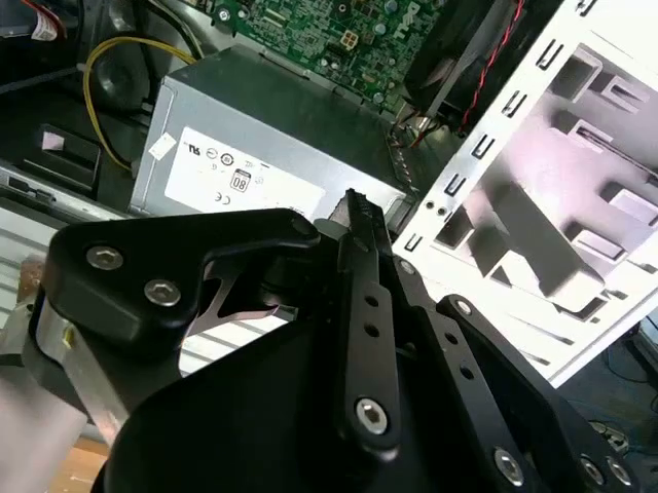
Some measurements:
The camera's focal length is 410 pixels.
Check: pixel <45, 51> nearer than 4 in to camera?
no
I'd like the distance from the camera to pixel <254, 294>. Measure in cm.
The depth is 11.0 cm.
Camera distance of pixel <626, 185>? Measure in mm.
Maybe 367 mm.
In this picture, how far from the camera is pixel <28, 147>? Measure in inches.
Somewhere near 9.3 in.
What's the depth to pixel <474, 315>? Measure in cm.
Roughly 11.8 cm from the viewpoint.
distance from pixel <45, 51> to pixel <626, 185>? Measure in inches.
Estimated: 19.0 in.
